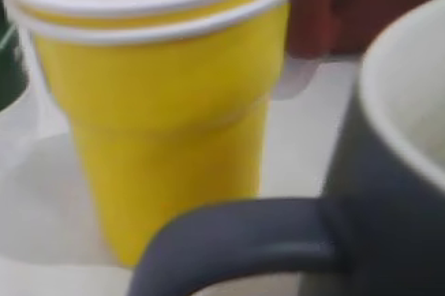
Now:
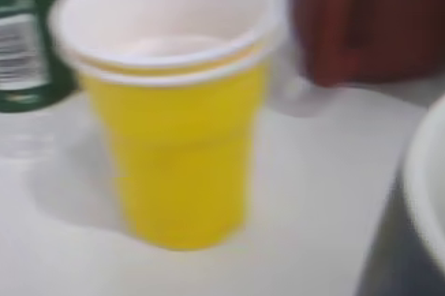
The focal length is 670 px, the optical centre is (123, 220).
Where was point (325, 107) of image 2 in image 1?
[309, 86]
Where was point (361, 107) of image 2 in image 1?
[349, 81]
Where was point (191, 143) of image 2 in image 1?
[209, 124]
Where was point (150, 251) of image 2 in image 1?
hidden
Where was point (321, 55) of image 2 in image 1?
[306, 20]
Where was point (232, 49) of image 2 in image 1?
out of view
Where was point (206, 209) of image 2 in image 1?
hidden
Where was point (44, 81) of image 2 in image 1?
out of view
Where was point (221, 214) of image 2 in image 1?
hidden
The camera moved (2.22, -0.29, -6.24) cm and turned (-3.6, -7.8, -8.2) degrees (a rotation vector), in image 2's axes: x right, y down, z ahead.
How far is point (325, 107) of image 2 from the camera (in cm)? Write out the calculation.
Same point in image 1: (309, 86)
Lens distortion: small
Corrected for the turn = (309, 86) rotated by (3.6, 7.8, 8.2) degrees = (437, 70)
Parallax in x = 437 - 325 = 112 px
Pixels from centre = 437 - 123 = 314 px
Depth = (focal length * move right - pixels from centre * move ahead) / parallax = (670 * 2.22 - 314 * (-6.24)) / 112 = (1487.4 - (-1959.36)) / 112 = 3446.76 / 112 = 30.8 cm
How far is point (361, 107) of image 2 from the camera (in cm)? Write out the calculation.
Same point in image 1: (349, 81)
Lens distortion: small
Corrected for the turn = (349, 81) rotated by (3.6, 7.8, 8.2) degrees = (483, 70)
Parallax in x = 483 - 361 = 122 px
Pixels from centre = 483 - 123 = 360 px
Depth = (focal length * move right - pixels from centre * move ahead) / parallax = (670 * 2.22 - 360 * (-6.24)) / 122 = (1487.4 - (-2246.4)) / 122 = 3733.8 / 122 = 30.6 cm
